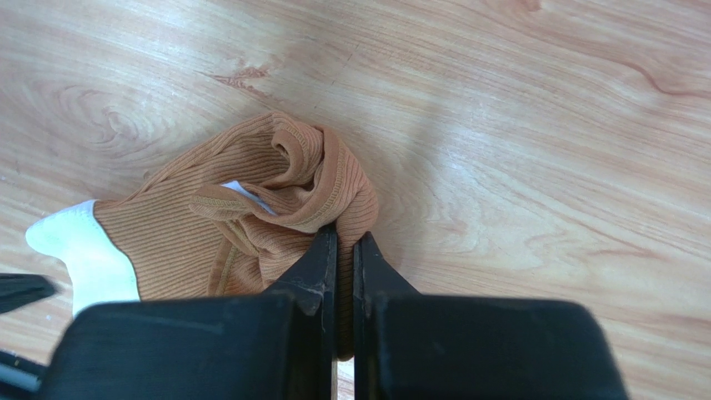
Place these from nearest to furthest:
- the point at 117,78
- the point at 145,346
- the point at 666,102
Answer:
1. the point at 145,346
2. the point at 666,102
3. the point at 117,78

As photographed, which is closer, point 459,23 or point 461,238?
point 459,23

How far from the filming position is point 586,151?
0.463 feet

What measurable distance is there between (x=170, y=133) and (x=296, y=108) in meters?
0.06

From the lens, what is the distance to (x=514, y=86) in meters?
0.14

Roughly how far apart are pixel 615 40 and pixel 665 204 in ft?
0.23

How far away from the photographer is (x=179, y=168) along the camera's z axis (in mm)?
150

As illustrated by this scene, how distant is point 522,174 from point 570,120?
2.7 cm

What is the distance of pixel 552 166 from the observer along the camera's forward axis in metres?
0.14

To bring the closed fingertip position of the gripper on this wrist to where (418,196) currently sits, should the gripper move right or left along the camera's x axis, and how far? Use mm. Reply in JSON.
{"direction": "right", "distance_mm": 30}

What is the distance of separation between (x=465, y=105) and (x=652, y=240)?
98mm

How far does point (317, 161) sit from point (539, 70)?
0.09 m

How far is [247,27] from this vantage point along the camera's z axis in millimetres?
142

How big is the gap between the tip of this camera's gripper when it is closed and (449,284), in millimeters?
55

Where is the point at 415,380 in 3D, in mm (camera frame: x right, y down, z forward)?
(5, 15, 30)

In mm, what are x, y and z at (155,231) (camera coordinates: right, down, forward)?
(-86, 14, 156)

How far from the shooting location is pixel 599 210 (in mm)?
148

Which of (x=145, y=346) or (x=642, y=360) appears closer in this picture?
(x=145, y=346)

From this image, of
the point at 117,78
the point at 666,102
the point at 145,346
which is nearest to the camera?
the point at 145,346

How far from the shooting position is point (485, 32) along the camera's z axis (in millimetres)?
132

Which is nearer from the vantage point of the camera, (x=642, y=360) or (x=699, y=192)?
(x=699, y=192)

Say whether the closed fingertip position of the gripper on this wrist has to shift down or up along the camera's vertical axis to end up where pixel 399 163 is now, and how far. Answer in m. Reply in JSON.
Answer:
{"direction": "up", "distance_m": 0.032}

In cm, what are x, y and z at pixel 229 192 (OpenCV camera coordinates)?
(-4.8, -0.2, 14.0)

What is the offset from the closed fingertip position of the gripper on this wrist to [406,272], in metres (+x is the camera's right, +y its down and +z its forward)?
(0.027, 0.017, 0.018)

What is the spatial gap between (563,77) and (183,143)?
0.523 feet

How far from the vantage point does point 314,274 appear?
0.313 feet

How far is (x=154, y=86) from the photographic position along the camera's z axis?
154 mm
